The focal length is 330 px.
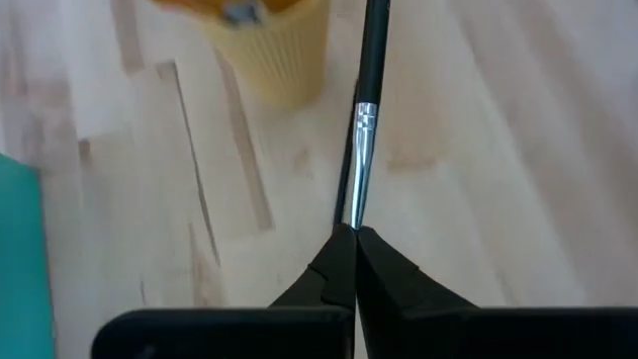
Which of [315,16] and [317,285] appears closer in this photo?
[317,285]

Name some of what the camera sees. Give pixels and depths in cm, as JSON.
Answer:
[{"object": "orange-yellow cup", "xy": [270, 49], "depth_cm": 16.3}, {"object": "paintbrush", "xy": [363, 118], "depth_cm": 10.5}]

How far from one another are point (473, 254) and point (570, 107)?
0.428 ft

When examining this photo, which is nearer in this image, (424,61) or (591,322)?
(591,322)

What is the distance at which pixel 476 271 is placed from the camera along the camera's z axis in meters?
0.21

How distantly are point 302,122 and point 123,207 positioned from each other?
0.477ft

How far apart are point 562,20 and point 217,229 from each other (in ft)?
1.00

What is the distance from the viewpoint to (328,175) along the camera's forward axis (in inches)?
9.23

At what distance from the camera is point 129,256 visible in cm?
23.1

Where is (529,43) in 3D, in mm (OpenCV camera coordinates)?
(161, -103, 247)

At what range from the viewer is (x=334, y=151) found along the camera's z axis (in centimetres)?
23.9

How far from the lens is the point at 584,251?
209mm

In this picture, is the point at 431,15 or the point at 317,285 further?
the point at 431,15

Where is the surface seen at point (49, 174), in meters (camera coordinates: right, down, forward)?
(-0.206, -0.004, 0.250)

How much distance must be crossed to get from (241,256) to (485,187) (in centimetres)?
17.5

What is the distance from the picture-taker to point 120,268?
22.9 centimetres

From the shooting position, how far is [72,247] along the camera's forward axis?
0.773 feet

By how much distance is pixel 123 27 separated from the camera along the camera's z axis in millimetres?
277
